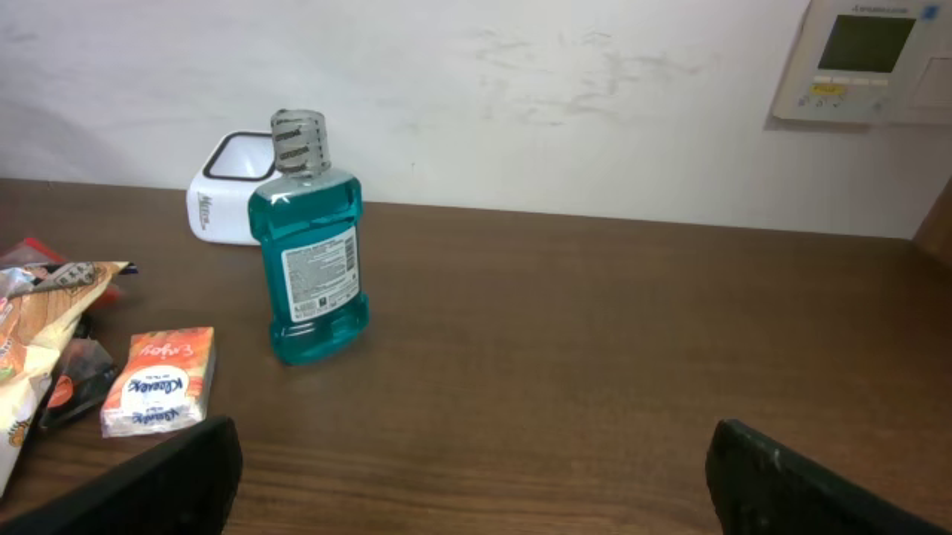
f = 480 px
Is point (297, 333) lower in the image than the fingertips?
No.
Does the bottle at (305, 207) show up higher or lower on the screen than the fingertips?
Higher.
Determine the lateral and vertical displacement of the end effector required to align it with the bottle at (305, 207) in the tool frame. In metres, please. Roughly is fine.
0.11 m left, 0.02 m down.
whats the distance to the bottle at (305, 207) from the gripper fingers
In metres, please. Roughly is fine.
0.25 m.
